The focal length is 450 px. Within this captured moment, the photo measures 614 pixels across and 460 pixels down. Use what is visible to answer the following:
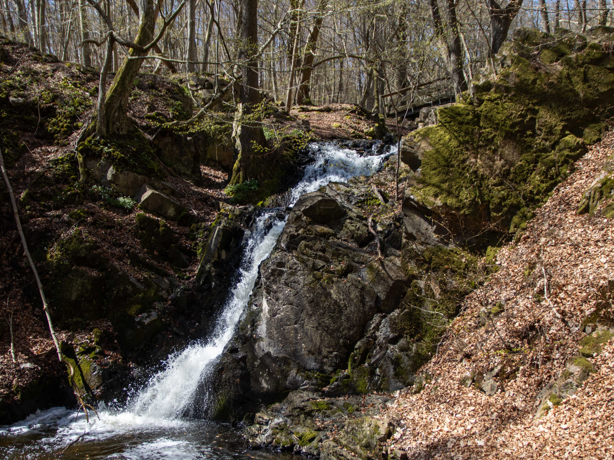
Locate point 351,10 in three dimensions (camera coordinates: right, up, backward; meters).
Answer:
(1.06, 5.23, -10.88)

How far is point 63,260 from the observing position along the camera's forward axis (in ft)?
30.0

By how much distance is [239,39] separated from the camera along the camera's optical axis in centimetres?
1242

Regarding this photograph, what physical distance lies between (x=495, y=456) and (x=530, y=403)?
90cm

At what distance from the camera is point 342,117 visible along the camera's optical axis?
17.4 metres

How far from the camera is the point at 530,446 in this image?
14.6 ft

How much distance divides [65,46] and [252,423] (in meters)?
18.6

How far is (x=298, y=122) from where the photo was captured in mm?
15834

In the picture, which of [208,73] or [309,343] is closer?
[309,343]

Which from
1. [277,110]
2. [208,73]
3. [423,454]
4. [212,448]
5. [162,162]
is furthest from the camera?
[277,110]

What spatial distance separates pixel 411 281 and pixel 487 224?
1678mm

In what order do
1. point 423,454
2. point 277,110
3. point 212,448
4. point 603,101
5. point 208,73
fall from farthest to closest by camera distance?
point 277,110, point 208,73, point 603,101, point 212,448, point 423,454

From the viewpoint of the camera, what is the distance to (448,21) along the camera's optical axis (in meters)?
11.4

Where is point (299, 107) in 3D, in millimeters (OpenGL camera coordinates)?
(-308, 5237, -19357)

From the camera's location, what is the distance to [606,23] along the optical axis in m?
9.30

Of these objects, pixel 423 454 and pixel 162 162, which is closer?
pixel 423 454

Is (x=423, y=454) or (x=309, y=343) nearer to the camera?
(x=423, y=454)

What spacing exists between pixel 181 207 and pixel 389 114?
14.5 meters

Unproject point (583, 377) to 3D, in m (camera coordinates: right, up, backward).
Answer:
(2.90, -1.54, -4.72)

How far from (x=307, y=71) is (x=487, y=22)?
305 inches

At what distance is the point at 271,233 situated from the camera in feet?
33.8

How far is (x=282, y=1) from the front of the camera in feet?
70.7

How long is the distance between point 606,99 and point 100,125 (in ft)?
35.3
